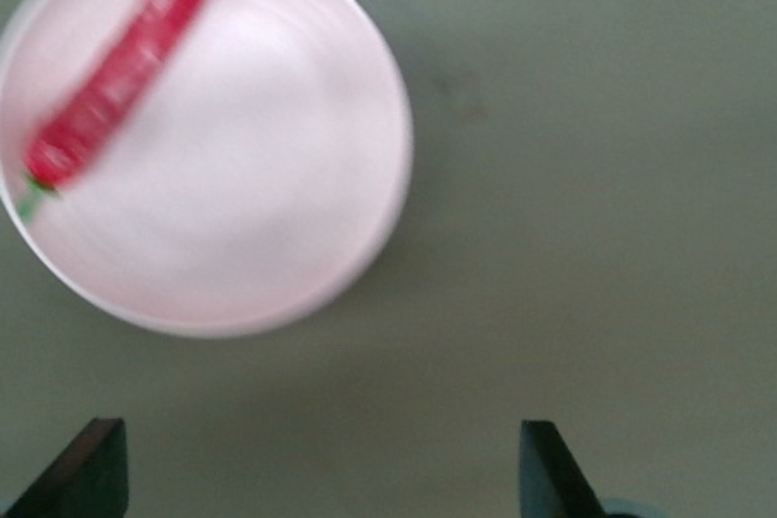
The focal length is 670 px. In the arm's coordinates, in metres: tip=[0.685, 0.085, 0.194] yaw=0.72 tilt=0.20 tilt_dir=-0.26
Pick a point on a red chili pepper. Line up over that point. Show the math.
Red chili pepper: pixel (74, 134)
Where the gripper would land: (305, 209)
Error right in the image ≈ -0.106 m
Error up in the image ≈ 0.049 m
Image right, in the arm's axes = (cos(yaw), sin(yaw)) = (cos(0.72), sin(0.72)) = (0.752, 0.659)
Image up, in the arm's axes = (-sin(yaw), cos(yaw)) = (-0.659, 0.752)
Move = error right · image right + error up · image up = -0.106 · (0.752, 0.659) + 0.049 · (-0.659, 0.752) = (-0.112, -0.033) m
Goal = tip + move = (0.685, 0.085) + (-0.112, -0.033) = (0.573, 0.052) m
Distance to move = √((-0.112)² + (-0.033)²) = 0.117 m
Lined up to begin with (within 0.02 m)? 0.117 ≥ 0.02, so no
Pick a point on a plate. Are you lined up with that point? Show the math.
Plate: pixel (242, 198)
Where the gripper would land: (305, 209)
Error right in the image ≈ -0.032 m
Error up in the image ≈ 0.007 m
Image right, in the arm's axes = (cos(yaw), sin(yaw)) = (cos(0.72), sin(0.72)) = (0.752, 0.659)
Image up, in the arm's axes = (-sin(yaw), cos(yaw)) = (-0.659, 0.752)
Move = error right · image right + error up · image up = -0.032 · (0.752, 0.659) + 0.007 · (-0.659, 0.752) = (-0.029, -0.016) m
Goal = tip + move = (0.685, 0.085) + (-0.029, -0.016) = (0.656, 0.069) m
Distance to move = √((-0.029)² + (-0.016)²) = 0.033 m
Lined up (within 0.02 m)? 0.033 ≥ 0.02, so no
